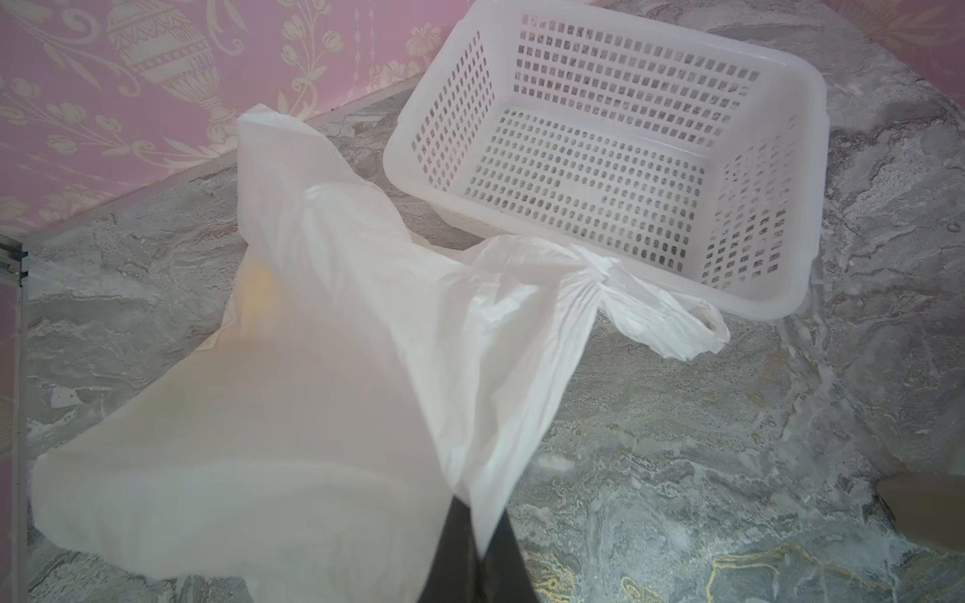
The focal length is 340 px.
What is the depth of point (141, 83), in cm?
37.0
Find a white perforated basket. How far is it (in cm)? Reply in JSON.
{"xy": [635, 136], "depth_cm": 41.9}
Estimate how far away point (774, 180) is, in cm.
30.3
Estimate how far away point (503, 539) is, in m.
0.068
